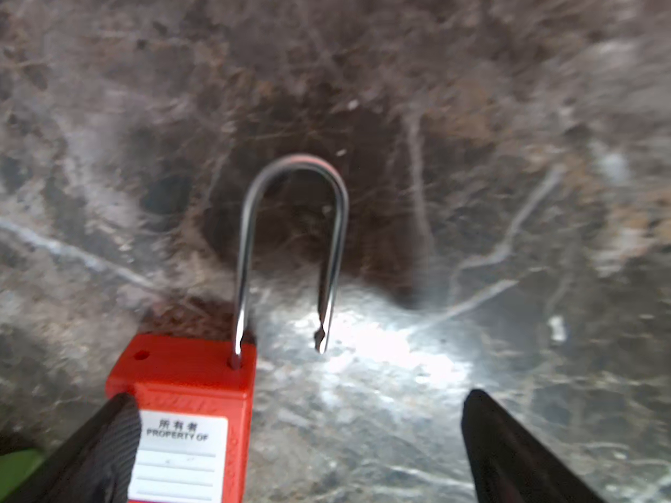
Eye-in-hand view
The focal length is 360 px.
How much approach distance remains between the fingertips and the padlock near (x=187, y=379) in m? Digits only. 0.008
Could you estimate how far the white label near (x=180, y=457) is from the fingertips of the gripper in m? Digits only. 0.036
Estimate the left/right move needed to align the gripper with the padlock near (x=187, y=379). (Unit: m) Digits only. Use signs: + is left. 0.029
